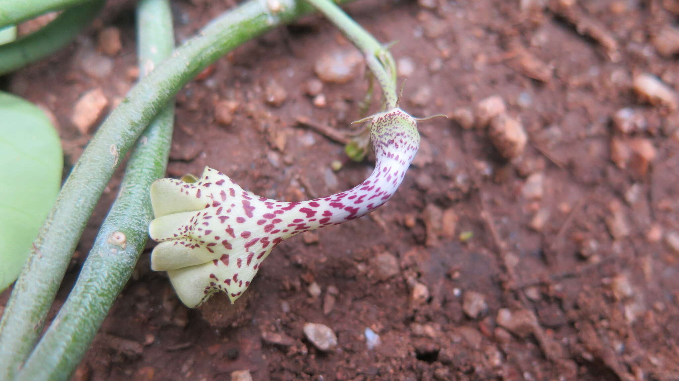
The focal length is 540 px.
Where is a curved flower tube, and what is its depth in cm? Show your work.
Location: (257, 223)
Opposite edges: (151, 262), (417, 148)
Span in pixels = sqrt((417 - 151)^2 + (262 - 148)^2) = 289 px
True span: about 4.1 cm
Distance from the camera = focal length * true span / span in pixels = 540 * 4.1 / 289 = 7.7 cm
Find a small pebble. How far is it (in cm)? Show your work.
Location: (338, 66)
Opposite edges: (316, 72), (362, 59)
Span in pixels = sqrt((362 - 316)^2 + (72 - 59)^2) = 48 px
True span: about 1.0 cm
Distance from the camera = focal length * true span / span in pixels = 540 * 1.0 / 48 = 11.2 cm
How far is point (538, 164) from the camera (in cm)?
11.0
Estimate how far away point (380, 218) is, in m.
0.10
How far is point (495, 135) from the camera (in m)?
0.11
